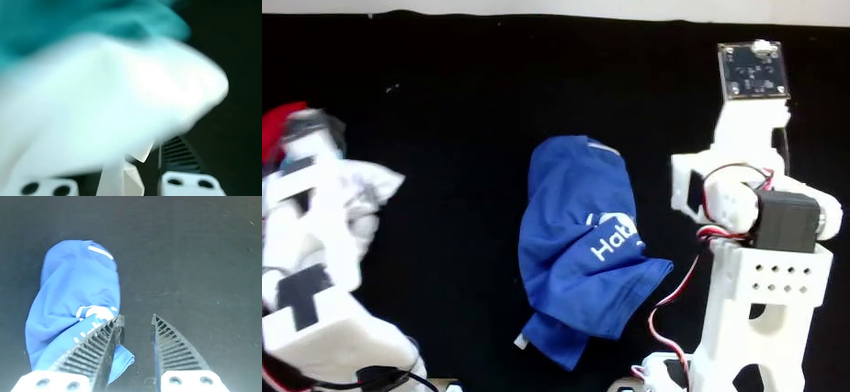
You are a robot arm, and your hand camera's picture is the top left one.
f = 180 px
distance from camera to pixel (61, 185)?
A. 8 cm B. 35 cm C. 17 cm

A

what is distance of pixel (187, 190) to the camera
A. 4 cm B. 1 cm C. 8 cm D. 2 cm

C

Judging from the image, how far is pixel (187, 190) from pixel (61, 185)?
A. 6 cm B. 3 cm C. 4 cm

A

